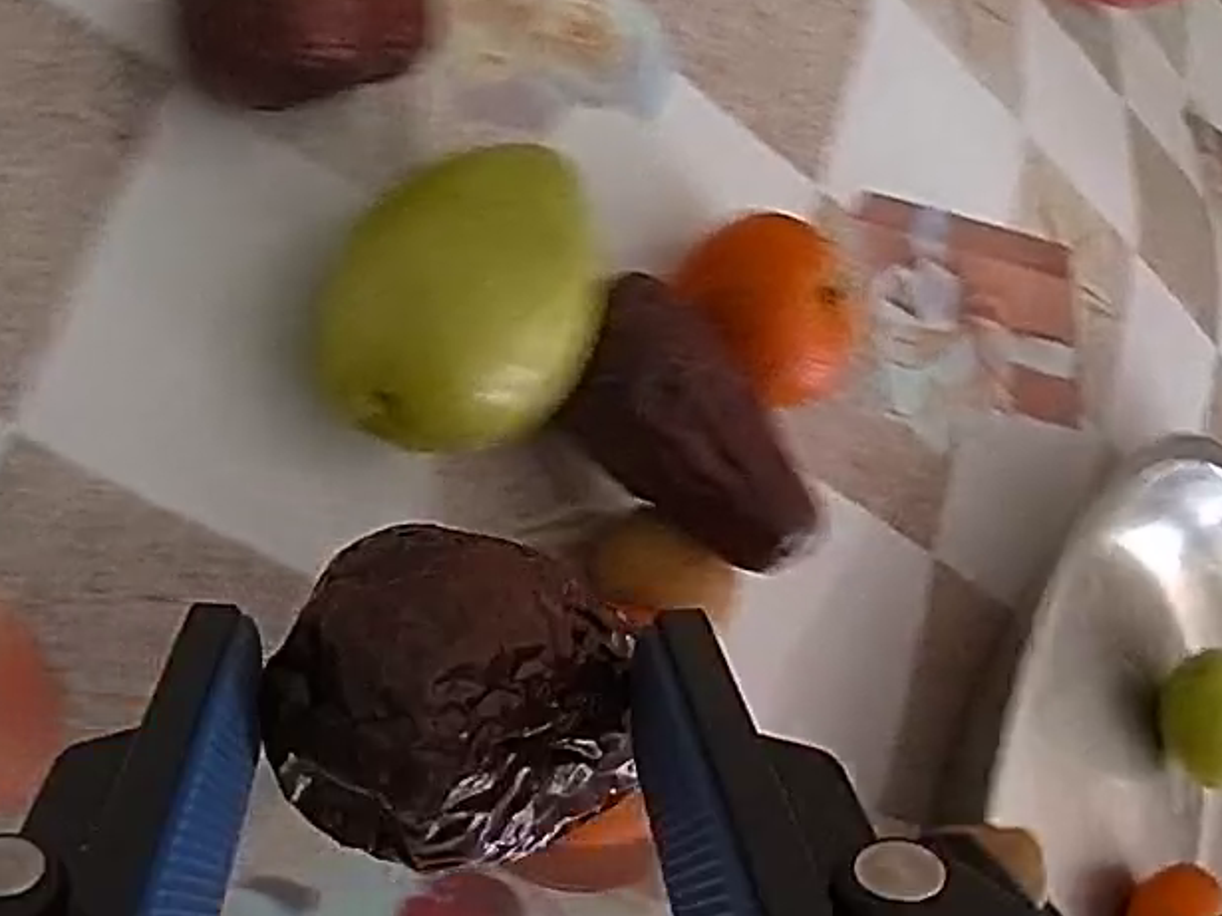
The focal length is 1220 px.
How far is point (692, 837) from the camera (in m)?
0.092
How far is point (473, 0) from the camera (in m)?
0.217
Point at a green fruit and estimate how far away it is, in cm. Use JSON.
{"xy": [461, 303], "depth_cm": 16.5}
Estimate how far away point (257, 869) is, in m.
0.166
